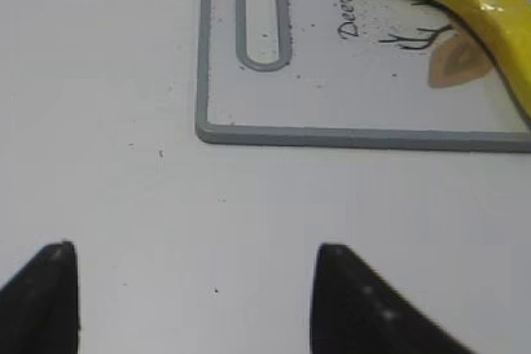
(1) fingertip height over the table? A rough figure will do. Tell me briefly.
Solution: The drop is 22cm.
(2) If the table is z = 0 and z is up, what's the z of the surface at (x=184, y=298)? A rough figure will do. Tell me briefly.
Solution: It's 0cm up.
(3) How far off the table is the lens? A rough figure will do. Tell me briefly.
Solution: The camera is at 33cm.
